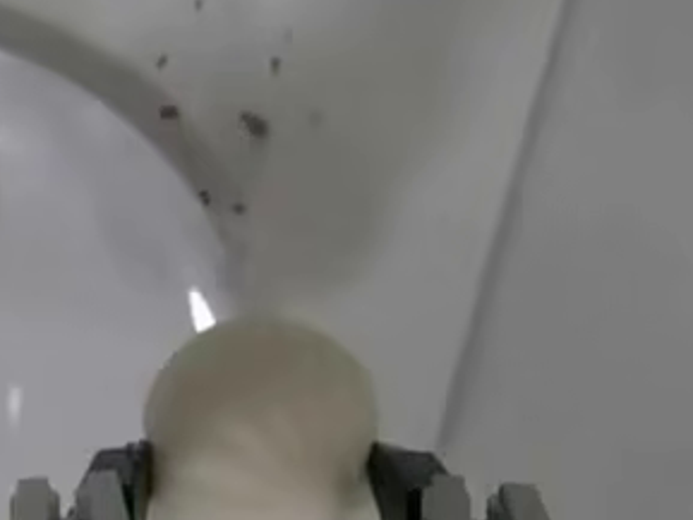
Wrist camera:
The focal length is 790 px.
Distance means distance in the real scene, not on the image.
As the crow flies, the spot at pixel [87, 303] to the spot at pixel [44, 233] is 37 millimetres.
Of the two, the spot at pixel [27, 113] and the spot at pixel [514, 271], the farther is the spot at pixel [514, 271].
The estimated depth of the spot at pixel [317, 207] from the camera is 402 millimetres.
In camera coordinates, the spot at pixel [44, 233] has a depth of 321 millimetres.
